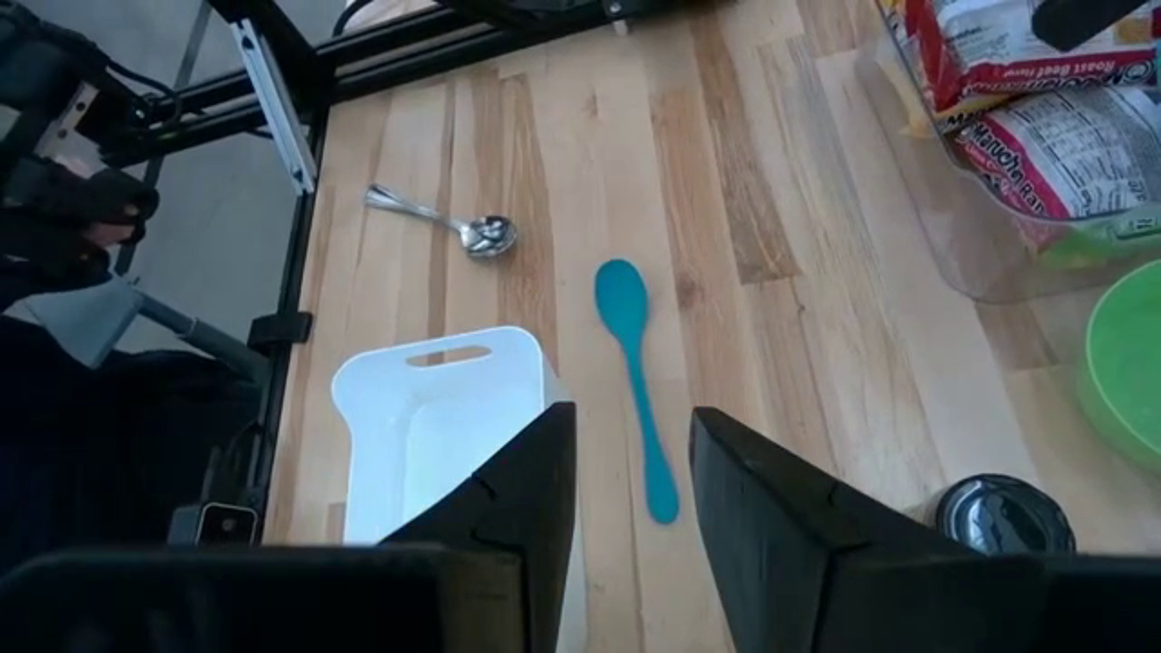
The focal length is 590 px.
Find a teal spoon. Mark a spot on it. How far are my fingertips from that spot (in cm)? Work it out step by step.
Where the fingertips would meet: at (637, 427), depth ≈ 10.9 cm
Teal spoon: at (634, 392), depth ≈ 39.1 cm
Ahead = object depth − fingertip depth = 39.1 − 10.9 = 28.2 cm
Right of the fingertips ≈ 2.5 cm
Down from the fingertips ≈ 2.5 cm
Straight-line distance = √(ahead² + right² + down²) = √(28.2² + 2.5² + 2.5²) = 28.4 cm
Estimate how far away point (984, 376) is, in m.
0.337
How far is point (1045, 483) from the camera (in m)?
0.308
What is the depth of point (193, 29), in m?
2.569
